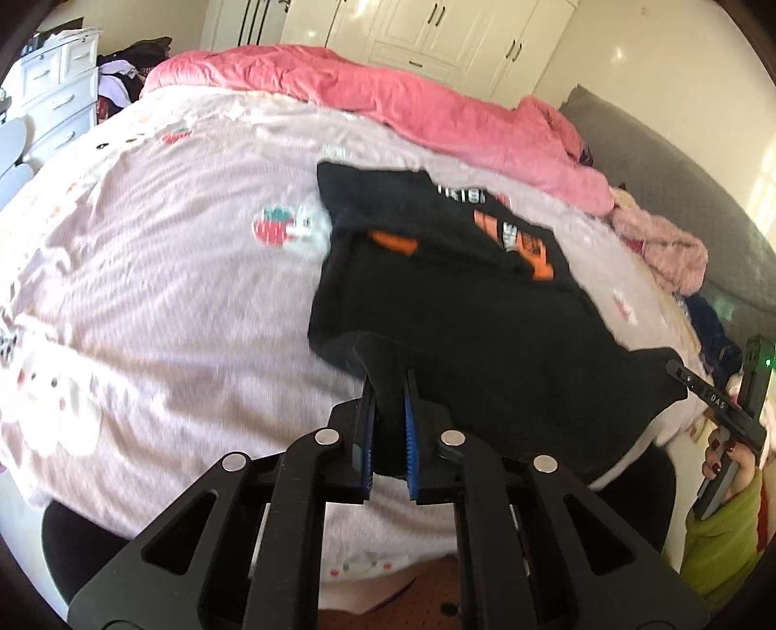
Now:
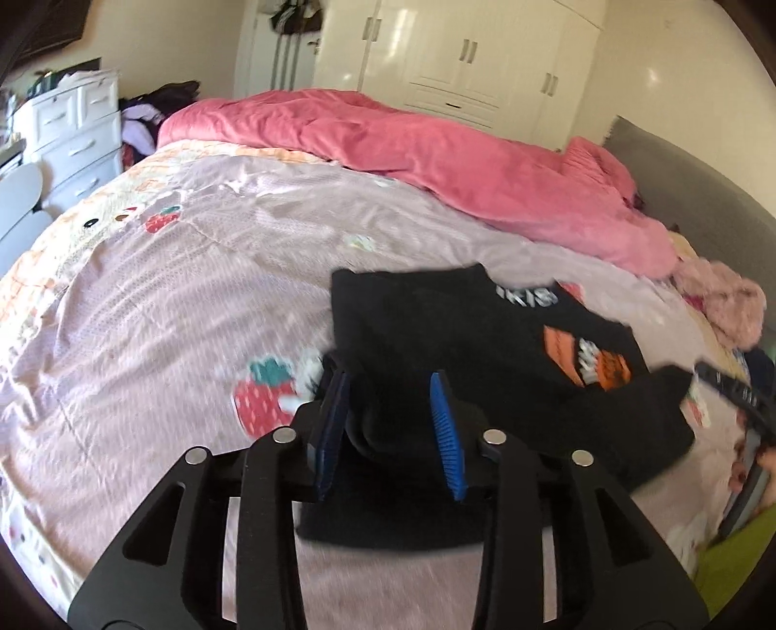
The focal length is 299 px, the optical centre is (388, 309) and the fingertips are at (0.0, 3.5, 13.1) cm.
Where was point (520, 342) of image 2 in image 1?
[452, 211]
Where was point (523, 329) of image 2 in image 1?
[455, 207]
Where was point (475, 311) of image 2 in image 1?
[420, 192]
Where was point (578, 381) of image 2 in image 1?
[500, 244]
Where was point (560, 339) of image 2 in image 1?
[486, 219]
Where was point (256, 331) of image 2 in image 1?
[267, 193]
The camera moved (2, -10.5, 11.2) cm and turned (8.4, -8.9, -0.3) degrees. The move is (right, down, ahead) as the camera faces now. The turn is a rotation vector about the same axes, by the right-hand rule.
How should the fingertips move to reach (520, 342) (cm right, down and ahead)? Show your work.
Same point in image 1: (452, 211)
Lens distortion: too large to triangulate
Depth: about 26.3 cm
Right of the camera: about 12.5 cm
Down from the camera: about 3.2 cm
From the fingertips = (right, down, depth) - fingertips = (12.5, 3.2, 26.3) - (0.0, 3.5, 13.1) = (12.5, -0.3, 13.2) cm
If I closed now, would that point be between the fingertips? no
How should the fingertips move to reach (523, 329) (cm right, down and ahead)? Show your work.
Same point in image 1: (455, 207)
Lens distortion: too large to triangulate
Depth: about 28.1 cm
Right of the camera: about 13.7 cm
Down from the camera: about 2.1 cm
From the fingertips = (right, down, depth) - fingertips = (13.7, 2.1, 28.1) - (0.0, 3.5, 13.1) = (13.7, -1.4, 15.0) cm
If I closed now, would that point be between the fingertips? no
